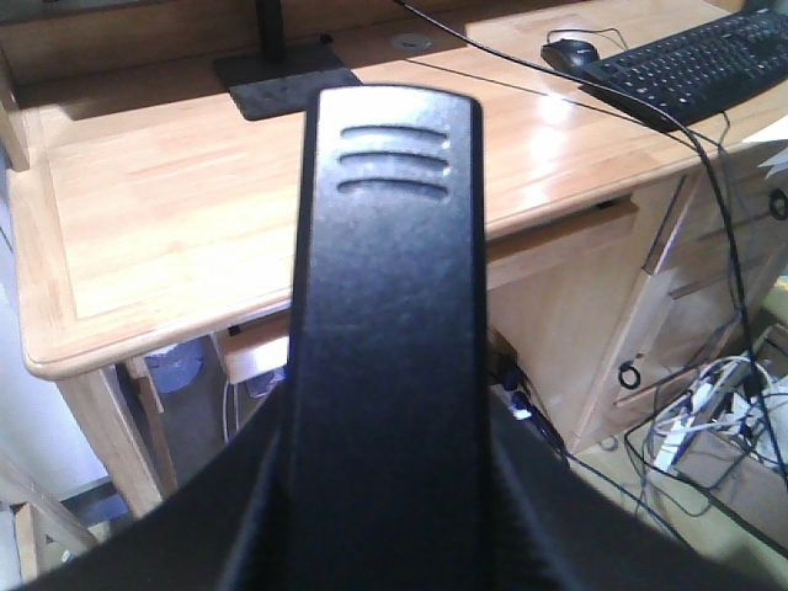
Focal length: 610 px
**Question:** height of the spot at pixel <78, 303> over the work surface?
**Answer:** 0.0 cm

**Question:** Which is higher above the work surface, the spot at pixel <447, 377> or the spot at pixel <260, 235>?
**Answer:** The spot at pixel <447, 377>

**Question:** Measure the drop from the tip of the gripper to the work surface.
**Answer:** 28.3 cm

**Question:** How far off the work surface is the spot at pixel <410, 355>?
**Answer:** 31.2 cm

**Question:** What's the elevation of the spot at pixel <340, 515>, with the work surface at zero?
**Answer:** 30.2 cm

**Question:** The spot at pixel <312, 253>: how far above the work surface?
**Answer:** 32.1 cm

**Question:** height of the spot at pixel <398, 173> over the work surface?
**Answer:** 32.7 cm

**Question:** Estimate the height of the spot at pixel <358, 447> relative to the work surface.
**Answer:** 30.6 cm

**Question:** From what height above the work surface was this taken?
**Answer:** 38.6 cm

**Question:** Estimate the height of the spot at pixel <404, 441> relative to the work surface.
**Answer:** 30.6 cm

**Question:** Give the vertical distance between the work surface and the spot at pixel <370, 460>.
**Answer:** 30.5 cm

